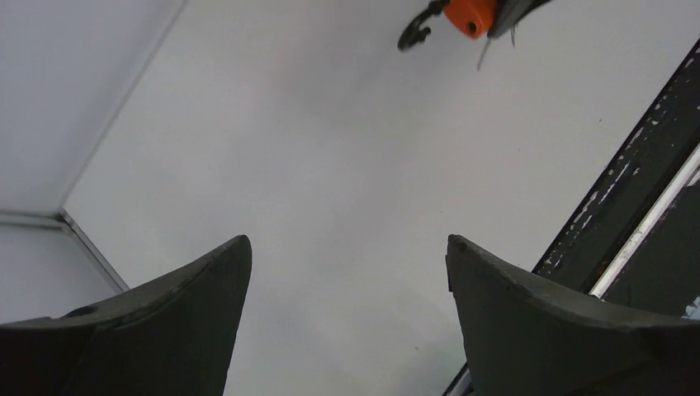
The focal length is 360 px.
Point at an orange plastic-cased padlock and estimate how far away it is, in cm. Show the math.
Pixel: (475, 20)
Opposite edges: (449, 19), (494, 19)
Size in pixels = 494 − 449 = 45 px
Real size ≈ 3.1 cm
Depth = focal length × real size ÷ size in pixels = 360 × 3.1 ÷ 45 = 24.8 cm
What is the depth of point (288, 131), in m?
0.514
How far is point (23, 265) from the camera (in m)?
0.566
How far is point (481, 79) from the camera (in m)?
0.430
